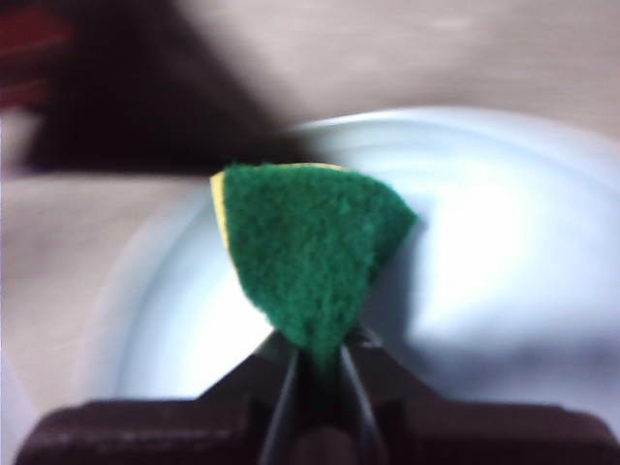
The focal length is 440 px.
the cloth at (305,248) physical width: 5cm
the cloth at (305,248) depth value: 12cm
